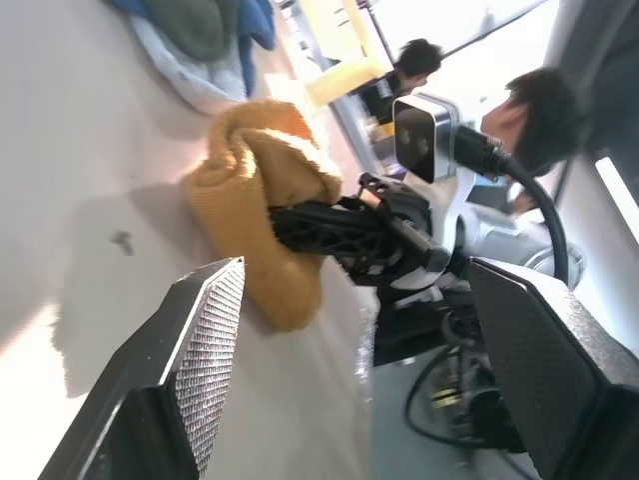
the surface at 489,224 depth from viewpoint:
28 centimetres
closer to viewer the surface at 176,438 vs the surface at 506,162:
The surface at 176,438
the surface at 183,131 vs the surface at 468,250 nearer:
The surface at 183,131
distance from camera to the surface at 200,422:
7 centimetres
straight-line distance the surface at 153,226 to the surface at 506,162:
16 centimetres
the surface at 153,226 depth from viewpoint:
15 centimetres
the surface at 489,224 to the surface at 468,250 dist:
3 centimetres
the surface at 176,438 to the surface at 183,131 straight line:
17 centimetres
